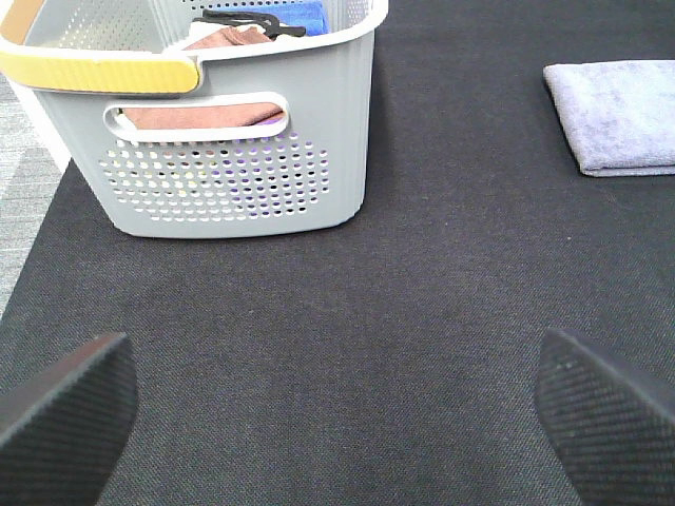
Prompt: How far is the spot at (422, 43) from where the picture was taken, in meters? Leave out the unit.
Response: 0.630

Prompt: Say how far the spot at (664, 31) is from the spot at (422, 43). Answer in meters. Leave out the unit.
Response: 0.284

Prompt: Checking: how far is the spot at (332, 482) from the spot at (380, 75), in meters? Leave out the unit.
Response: 0.428

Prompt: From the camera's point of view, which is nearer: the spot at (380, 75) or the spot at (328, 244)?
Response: spot at (328, 244)

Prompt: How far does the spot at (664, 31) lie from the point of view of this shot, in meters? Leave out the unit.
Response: 0.618

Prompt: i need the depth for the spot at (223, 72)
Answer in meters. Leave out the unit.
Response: 0.307

